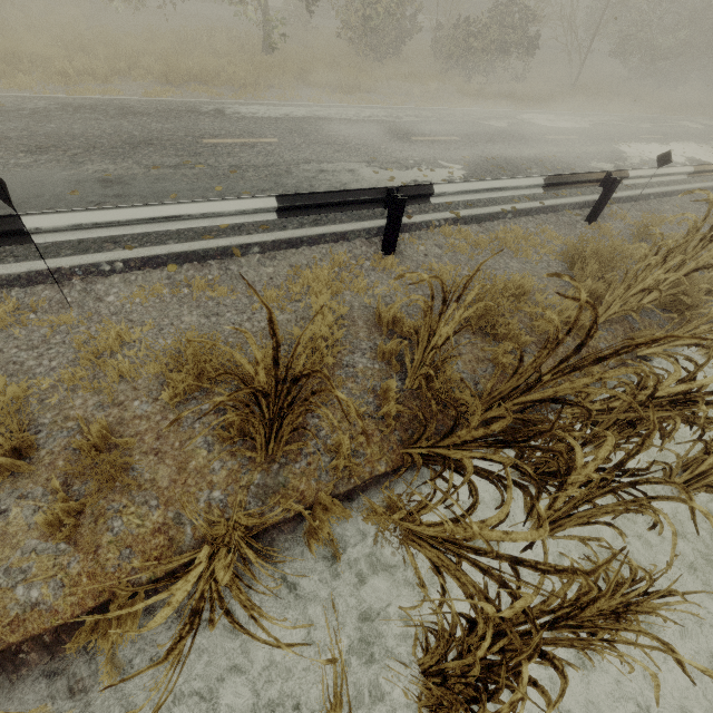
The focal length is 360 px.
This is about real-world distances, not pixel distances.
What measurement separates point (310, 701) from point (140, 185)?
21.8ft

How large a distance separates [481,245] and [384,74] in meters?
14.0

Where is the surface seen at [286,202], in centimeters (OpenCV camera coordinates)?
(-88, -196, 452)

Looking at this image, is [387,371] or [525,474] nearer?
[525,474]

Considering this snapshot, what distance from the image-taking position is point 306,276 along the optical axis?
4789mm

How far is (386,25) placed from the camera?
17125 millimetres

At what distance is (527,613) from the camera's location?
1696 mm

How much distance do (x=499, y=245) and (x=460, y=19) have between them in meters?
18.6

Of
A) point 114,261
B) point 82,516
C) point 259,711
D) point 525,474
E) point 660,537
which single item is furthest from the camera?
point 114,261

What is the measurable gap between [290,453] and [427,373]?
1.52 m

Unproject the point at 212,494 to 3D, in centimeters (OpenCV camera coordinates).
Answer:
(-115, 109, 283)

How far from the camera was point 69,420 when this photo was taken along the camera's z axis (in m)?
3.04

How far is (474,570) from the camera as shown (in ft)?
10.3

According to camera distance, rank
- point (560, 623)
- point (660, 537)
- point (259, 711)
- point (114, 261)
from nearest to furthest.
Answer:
1. point (560, 623)
2. point (259, 711)
3. point (660, 537)
4. point (114, 261)

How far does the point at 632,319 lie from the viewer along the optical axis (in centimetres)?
531

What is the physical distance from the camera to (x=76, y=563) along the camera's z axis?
2.43 m

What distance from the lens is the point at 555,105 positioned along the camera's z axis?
17.0 m

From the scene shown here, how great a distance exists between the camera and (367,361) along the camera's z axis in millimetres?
3973

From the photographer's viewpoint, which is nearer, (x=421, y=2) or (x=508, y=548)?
(x=508, y=548)

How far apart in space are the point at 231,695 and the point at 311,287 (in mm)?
3808

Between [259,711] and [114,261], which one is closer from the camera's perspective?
[259,711]

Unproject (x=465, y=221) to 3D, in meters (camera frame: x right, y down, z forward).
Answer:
(2.01, -2.51, 6.61)

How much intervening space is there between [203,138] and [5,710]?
328 inches
